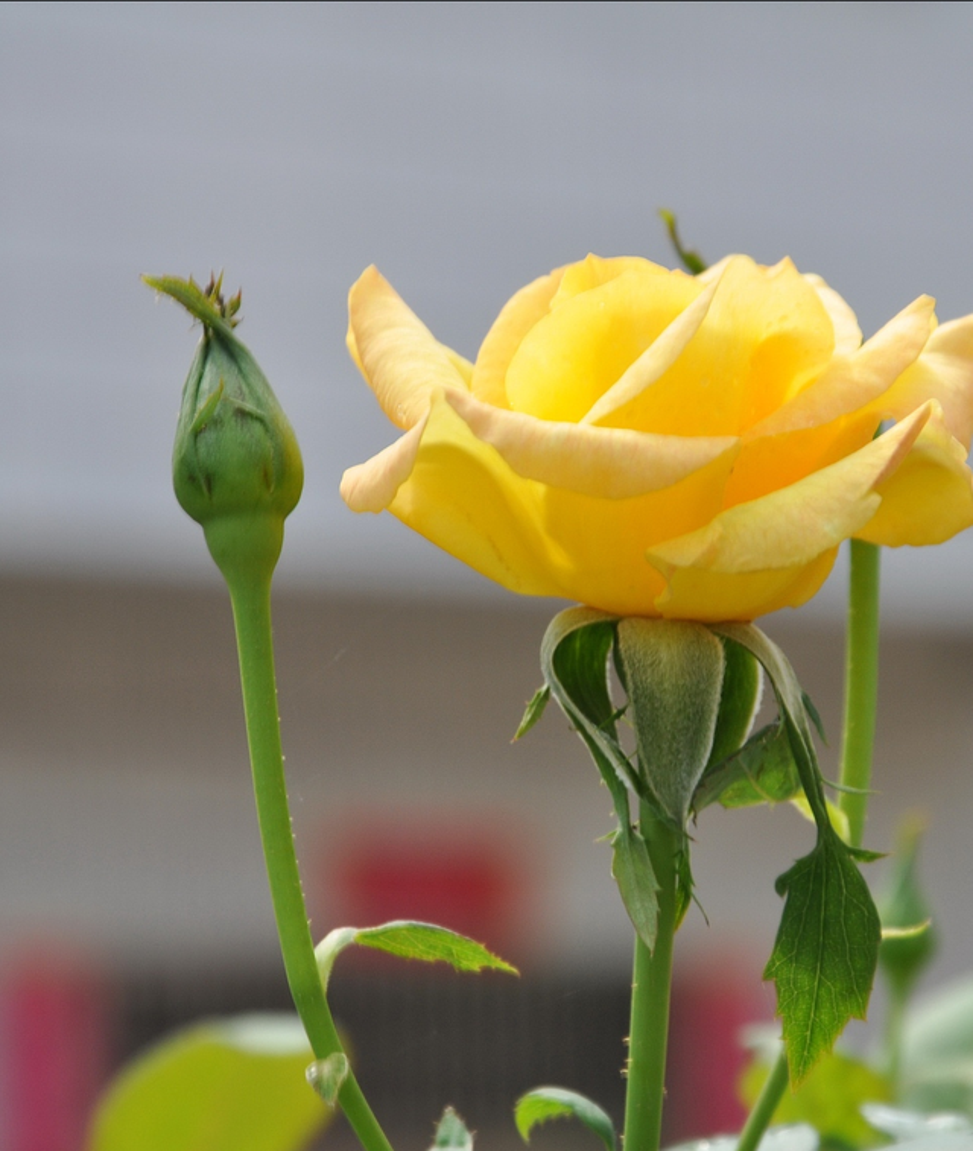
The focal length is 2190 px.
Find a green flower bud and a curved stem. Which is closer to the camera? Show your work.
Green flower bud: pixel (233, 441), depth ~ 31.4 cm
Curved stem: pixel (852, 764), depth ~ 36.6 cm
Comparison: 31.4 < 36.6
Closer: green flower bud
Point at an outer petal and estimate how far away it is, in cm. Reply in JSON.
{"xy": [543, 511], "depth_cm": 31.9}
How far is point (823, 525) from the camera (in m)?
0.294
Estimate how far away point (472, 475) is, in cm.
31.8
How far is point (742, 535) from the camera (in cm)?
30.0
